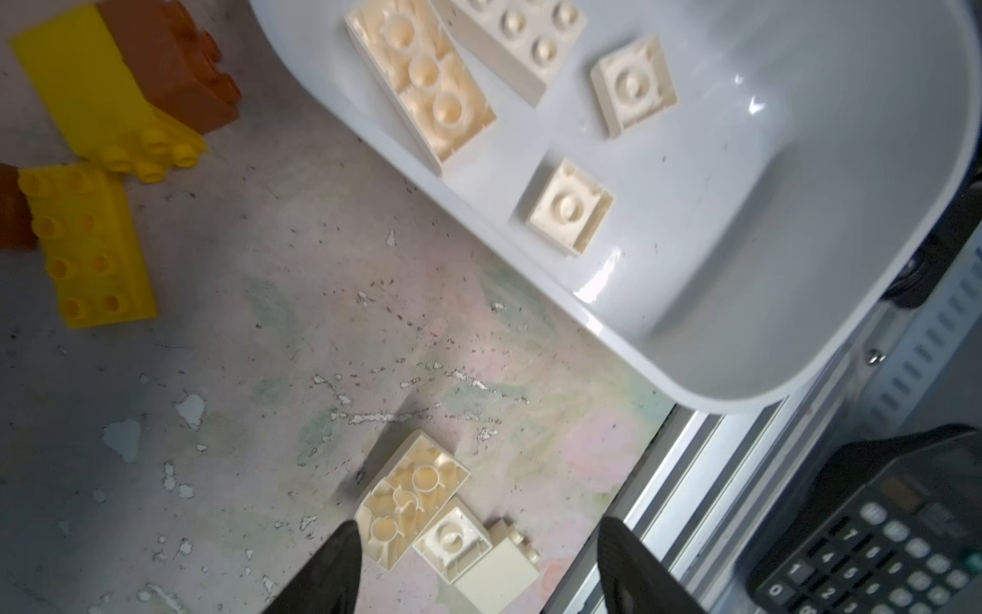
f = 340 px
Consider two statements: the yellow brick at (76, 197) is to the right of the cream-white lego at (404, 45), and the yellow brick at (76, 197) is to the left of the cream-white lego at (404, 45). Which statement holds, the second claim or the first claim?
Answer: the second claim
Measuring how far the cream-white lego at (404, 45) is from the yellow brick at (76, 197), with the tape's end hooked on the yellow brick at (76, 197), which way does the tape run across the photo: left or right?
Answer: right
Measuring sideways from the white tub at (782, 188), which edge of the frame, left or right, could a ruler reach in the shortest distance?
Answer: right
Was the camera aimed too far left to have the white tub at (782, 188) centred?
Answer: yes
